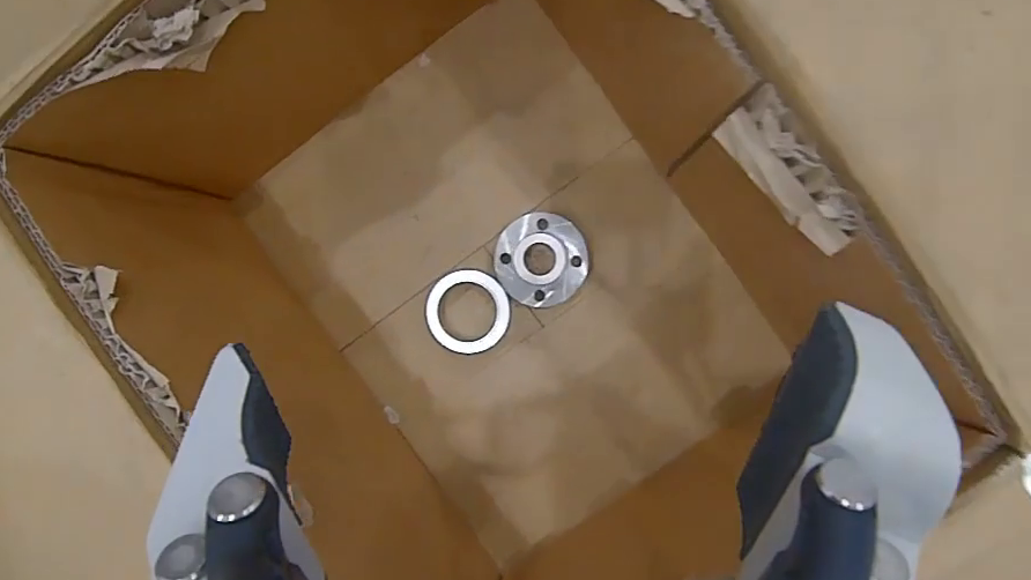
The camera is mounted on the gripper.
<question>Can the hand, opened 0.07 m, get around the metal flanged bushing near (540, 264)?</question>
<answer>Yes.</answer>
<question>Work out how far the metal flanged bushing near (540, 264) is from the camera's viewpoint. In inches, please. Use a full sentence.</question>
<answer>The depth of the metal flanged bushing near (540, 264) is 13.3 in.</answer>
